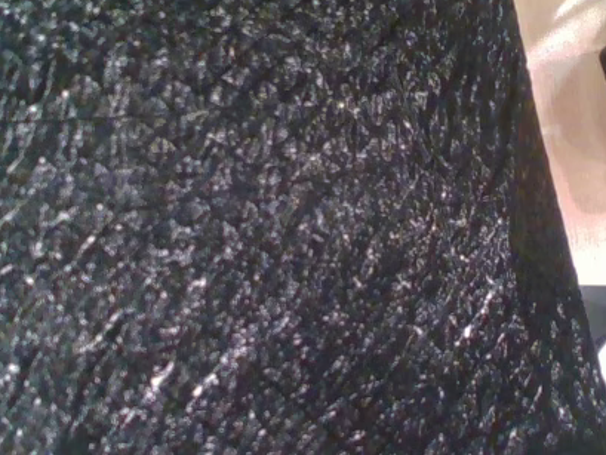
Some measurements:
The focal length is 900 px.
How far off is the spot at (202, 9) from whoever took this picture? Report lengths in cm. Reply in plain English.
Close to 25.0 centimetres.

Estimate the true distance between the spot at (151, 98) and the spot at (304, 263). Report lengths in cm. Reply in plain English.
I get 5.8 centimetres.

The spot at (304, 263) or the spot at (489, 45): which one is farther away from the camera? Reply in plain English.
My answer is the spot at (489, 45).

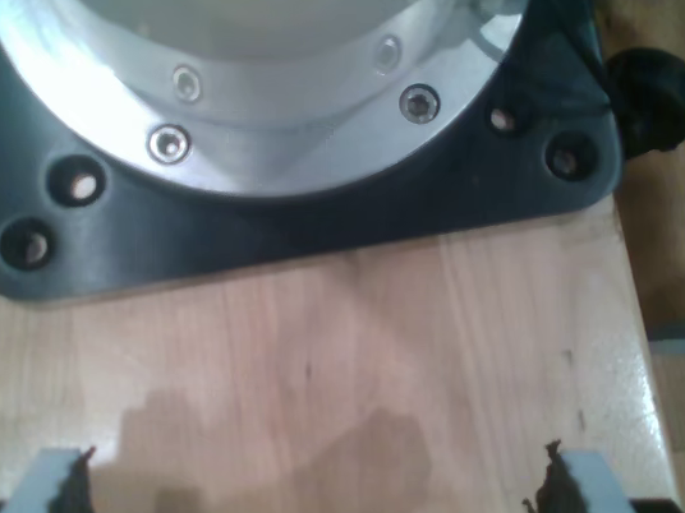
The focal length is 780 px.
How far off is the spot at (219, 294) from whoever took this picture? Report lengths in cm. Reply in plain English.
Close to 17.8 centimetres.

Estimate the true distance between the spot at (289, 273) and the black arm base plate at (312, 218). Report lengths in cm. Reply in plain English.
I get 1.4 centimetres.

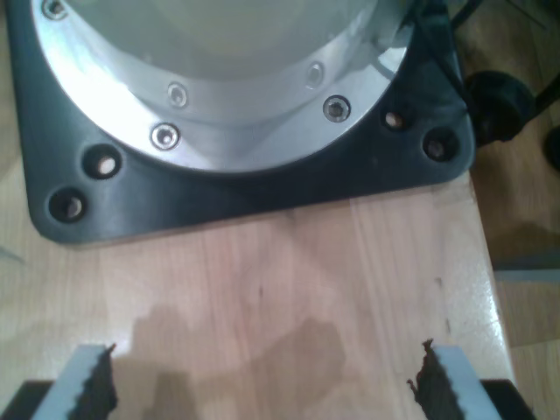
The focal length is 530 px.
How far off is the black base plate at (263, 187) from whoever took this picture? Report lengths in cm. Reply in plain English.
Close to 17.6 centimetres.

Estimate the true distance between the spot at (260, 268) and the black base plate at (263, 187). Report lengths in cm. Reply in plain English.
I get 2.7 centimetres.

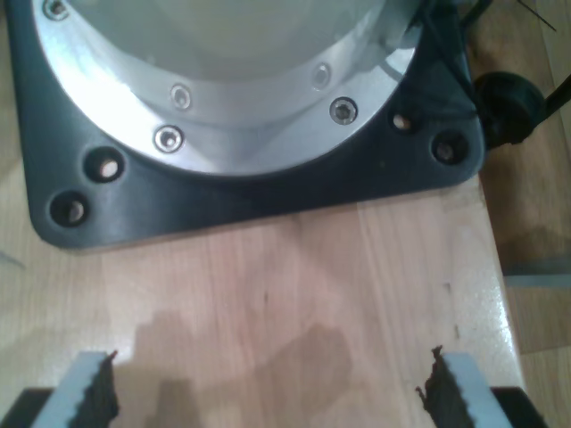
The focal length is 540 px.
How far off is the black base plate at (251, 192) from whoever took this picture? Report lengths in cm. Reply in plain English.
Close to 17.6 centimetres.

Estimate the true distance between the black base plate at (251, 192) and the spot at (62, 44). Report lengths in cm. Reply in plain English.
I get 7.2 centimetres.

